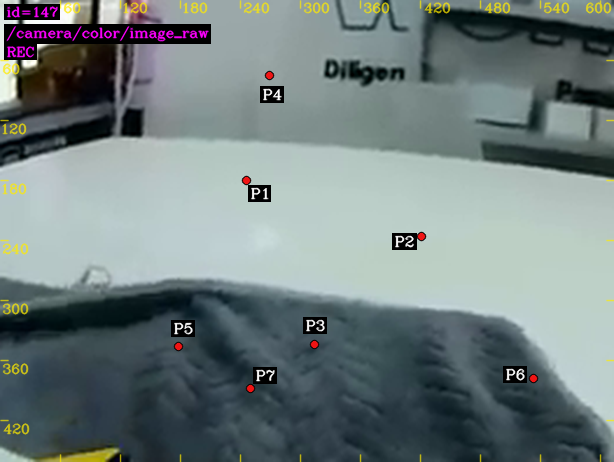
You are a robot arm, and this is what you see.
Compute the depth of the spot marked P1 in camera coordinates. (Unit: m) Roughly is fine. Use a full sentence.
The range from the camera to the spot marked P1 is 0.78 m.
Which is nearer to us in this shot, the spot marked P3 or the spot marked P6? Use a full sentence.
Looking at the spot marked P3 and the spot marked P6, the camera sits closer to the spot marked P6.
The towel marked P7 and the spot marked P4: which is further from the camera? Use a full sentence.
Of the pair the towel marked P7 and the spot marked P4, the one farther out is the spot marked P4.
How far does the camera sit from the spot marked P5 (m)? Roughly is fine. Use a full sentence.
In camera coordinates, the spot marked P5 has a depth of 0.30 m.
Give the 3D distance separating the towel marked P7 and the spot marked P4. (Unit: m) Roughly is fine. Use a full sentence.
Measured point to point, the towel marked P7 and the spot marked P4 are 2.73 m apart.
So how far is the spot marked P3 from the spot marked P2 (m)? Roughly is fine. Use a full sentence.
From the spot marked P3 to the spot marked P2 it is 0.27 m.
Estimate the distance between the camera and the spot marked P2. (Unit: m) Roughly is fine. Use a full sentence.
The distance between the camera and the spot marked P2 comes out to 0.53 m.
